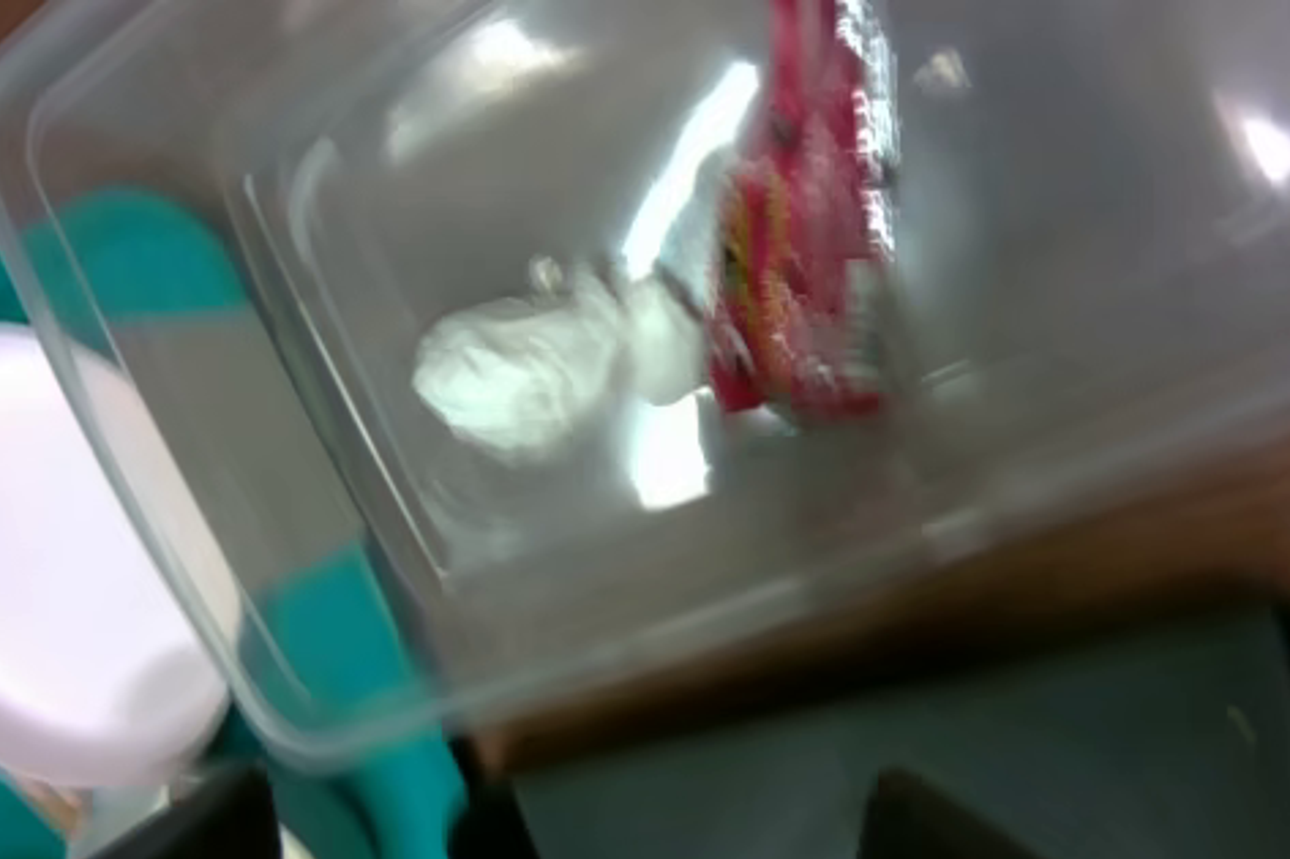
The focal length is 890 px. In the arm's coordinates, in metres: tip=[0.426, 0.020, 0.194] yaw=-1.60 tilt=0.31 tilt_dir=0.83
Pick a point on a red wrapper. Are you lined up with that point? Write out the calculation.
Red wrapper: at (795, 331)
Going straight down, the gripper lands at: (715, 459)
Gap right in the picture: about 0.023 m
Gap up in the picture: about 0.042 m
Picture right, in the arm's axes = (cos(yaw), sin(yaw)) = (cos(-1.60), sin(-1.60)) = (-0.029, -1.000)
Picture up, in the arm's axes = (-sin(yaw), cos(yaw)) = (1.000, -0.029)
Move = gap right * picture right + gap up * picture up = 0.023 * (-0.029, -1.000) + 0.042 * (1.000, -0.029) = (0.041, -0.024) m
New position = tip + move = (0.426, 0.020) + (0.041, -0.024) = (0.467, -0.004) m
Length of the move = sqrt(0.041^2 + (-0.024)^2) = 0.048 m
Lined up (within 0.02 m)? 0.048 >= 0.02, so no
